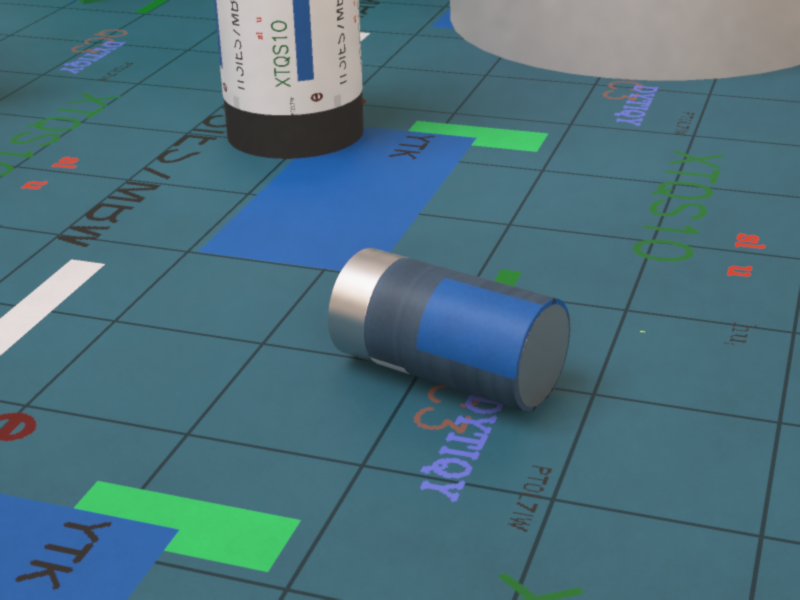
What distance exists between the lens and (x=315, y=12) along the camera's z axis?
1.356ft

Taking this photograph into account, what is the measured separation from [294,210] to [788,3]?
0.683 feet

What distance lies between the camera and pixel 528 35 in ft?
1.65

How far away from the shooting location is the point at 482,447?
288mm

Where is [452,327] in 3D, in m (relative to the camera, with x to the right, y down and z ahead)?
(0.011, 0.006, 0.293)

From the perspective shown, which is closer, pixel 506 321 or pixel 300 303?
pixel 506 321

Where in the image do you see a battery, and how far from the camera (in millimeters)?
[450, 327], 293 millimeters

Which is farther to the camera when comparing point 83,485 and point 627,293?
point 627,293

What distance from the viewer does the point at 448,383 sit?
301 mm

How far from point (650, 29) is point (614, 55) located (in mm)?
16

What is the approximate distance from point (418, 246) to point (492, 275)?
0.088 feet

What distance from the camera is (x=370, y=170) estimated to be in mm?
424

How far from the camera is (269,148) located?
43.3cm

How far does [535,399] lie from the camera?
298mm

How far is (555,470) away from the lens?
28.0 centimetres

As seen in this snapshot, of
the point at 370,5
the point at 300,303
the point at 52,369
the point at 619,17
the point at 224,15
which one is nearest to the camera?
the point at 52,369

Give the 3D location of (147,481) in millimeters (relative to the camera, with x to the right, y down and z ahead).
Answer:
(-53, 38, 281)

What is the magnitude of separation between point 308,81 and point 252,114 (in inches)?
0.86
